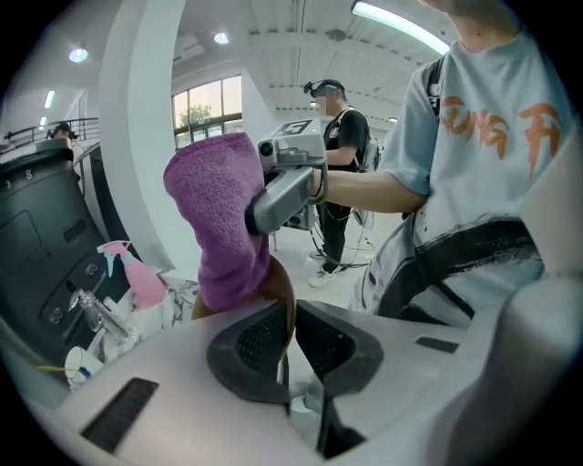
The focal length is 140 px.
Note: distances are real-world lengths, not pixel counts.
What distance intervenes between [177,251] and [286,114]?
14.008 feet

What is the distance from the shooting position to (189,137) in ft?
12.76

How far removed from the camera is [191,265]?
55.7cm

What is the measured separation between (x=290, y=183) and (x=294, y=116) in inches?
172.59

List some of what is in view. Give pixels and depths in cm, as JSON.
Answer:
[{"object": "cloth", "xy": [219, 218], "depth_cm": 7.2}]

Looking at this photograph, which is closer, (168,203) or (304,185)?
(304,185)

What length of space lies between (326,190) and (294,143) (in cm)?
7.3

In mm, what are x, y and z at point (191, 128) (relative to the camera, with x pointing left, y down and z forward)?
(3639, -3886, 3715)

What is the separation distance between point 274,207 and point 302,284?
62.61 inches

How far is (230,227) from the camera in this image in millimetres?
77

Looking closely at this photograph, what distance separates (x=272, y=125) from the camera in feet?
10.73

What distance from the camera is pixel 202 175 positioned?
66 millimetres

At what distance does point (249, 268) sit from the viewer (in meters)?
0.09

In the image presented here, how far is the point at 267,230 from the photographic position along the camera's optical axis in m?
0.10

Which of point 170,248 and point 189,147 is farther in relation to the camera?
point 170,248

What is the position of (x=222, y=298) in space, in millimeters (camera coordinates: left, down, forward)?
(51, 50, 94)

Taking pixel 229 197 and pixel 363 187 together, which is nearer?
pixel 229 197

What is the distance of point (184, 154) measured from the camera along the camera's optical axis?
6.2 centimetres
